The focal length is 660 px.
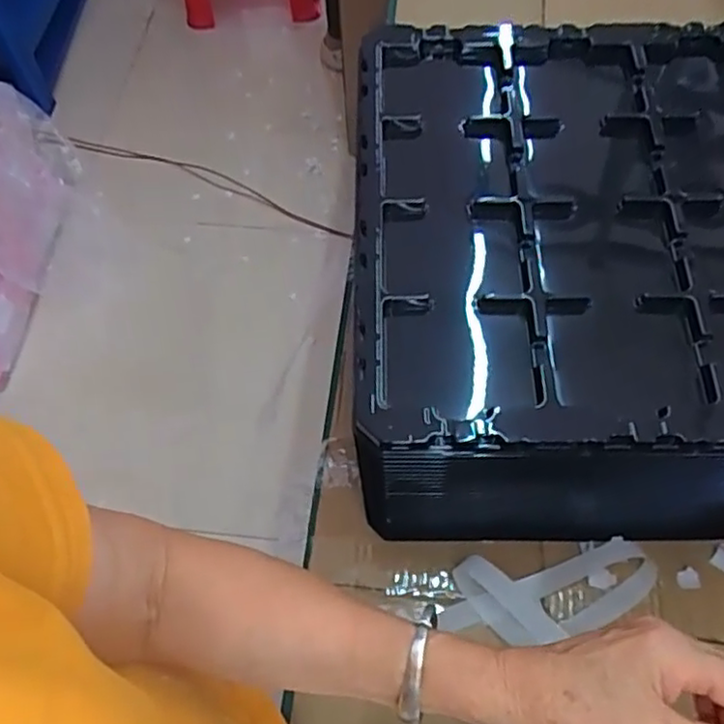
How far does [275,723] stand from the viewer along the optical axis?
420 mm

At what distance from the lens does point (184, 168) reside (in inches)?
74.56

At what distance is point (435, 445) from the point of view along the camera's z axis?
390 millimetres

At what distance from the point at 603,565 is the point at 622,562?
1.6cm

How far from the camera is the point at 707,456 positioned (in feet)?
1.290

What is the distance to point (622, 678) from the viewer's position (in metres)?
0.293

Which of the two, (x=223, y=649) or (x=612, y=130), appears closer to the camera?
(x=223, y=649)

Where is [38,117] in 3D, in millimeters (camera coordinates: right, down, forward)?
(-706, -526, 1503)

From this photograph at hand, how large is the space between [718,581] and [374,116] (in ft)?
1.570

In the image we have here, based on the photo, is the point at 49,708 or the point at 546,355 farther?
the point at 546,355

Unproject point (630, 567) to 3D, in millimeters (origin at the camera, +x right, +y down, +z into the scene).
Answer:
(226, 175, 537)

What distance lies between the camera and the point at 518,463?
40.3cm

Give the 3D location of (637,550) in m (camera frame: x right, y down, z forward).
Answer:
(0.233, 0.161, 0.540)

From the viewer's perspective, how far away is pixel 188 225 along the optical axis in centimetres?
174.4

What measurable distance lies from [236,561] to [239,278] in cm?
148.2

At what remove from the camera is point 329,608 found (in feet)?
1.113

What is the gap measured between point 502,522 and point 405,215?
0.260 m

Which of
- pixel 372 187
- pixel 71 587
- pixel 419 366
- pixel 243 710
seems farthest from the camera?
pixel 419 366

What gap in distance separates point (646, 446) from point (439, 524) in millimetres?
217

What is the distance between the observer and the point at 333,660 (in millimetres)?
333

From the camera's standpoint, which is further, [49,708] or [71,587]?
[71,587]

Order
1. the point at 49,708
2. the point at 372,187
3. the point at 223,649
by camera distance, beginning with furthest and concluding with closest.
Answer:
the point at 372,187 > the point at 223,649 > the point at 49,708

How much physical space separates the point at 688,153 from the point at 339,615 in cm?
44.9
